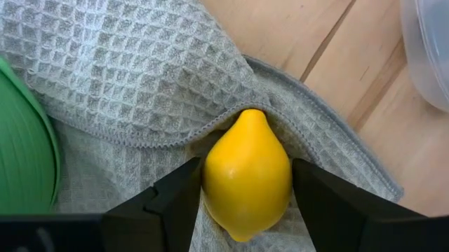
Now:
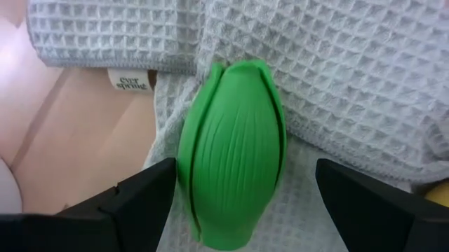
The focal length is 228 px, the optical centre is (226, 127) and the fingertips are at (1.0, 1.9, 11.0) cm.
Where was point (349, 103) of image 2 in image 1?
[102, 83]
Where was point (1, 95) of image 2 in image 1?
out of view
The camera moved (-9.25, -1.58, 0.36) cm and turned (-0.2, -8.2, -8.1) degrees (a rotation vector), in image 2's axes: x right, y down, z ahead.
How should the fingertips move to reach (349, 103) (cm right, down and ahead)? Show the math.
Match in image 1: (102, 83)
Lens distortion: small
Corrected for the turn = (102, 83) rotated by (0.2, 8.2, 8.1) degrees = (148, 71)
Parallax in x = 148 − 349 = -201 px
Pixels from centre = 148 − 226 = -78 px
Depth = (focal length × move right − pixels from centre × move ahead) / parallax = (228 × (-9.25) − (-78) × 0.36) / (-201) = (-2109 − (-28.08)) / (-201) = -2080.92 / (-201) = 10.4 cm
Right of the camera = (x − centre x) × depth / focal length = (349 − 226) × 10.4 / 228 = 5.6 cm
Down from the camera = (y − centre y) × depth / focal length = (103 − 127) × 10.4 / 228 = -1.1 cm
From the fingertips = (right, down, depth) − fingertips = (5.6, -1.1, 10.4) − (1.0, 1.9, 11.0) = (4.6, -3.0, -0.6) cm
Is that point where the fingertips would close? no
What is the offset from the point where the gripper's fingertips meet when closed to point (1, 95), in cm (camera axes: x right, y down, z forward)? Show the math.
Match in image 1: out of view, so can't triangulate
Depth by eye ≈ 16.1 cm
Right of the camera ≈ -16.1 cm
Down from the camera ≈ -2.3 cm
From the fingertips = (right, down, depth) − fingertips = (-16.1, -2.3, 16.1) − (1.0, 1.9, 11.0) = (-17.1, -4.2, 5.1) cm
Is that point where the fingertips would close? no
